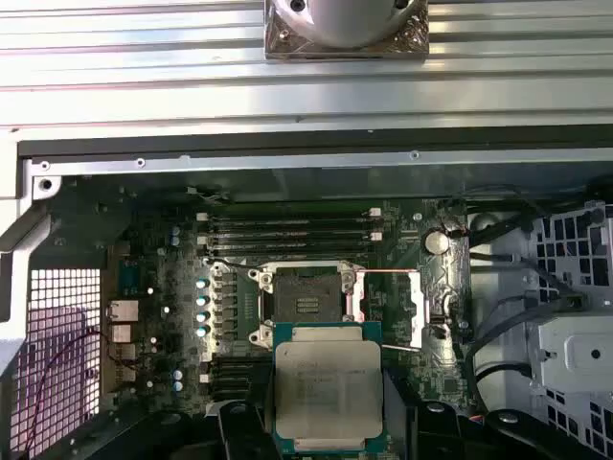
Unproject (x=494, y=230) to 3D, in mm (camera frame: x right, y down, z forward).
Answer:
(172, -3, 341)

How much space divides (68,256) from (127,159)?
0.108m

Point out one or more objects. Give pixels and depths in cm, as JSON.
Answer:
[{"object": "flat square silver-grey cpu", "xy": [328, 392], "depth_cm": 15.1}]

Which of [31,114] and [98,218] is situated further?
[31,114]

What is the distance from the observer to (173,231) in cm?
33.5

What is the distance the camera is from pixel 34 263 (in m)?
0.216

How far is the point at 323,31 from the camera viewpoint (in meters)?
0.349

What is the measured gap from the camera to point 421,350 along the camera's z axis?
1.071ft

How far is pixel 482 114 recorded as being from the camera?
35.4cm

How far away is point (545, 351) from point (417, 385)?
0.113 m

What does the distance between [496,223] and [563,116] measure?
121mm

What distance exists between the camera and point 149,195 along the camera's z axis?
0.294m

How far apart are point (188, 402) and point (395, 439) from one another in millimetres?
251

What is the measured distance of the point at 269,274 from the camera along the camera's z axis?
0.330m

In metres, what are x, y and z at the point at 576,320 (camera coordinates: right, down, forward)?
(0.178, 0.056, 0.246)

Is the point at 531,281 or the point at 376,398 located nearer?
the point at 376,398

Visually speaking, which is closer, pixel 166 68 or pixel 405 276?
pixel 405 276

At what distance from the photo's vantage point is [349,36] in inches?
13.79
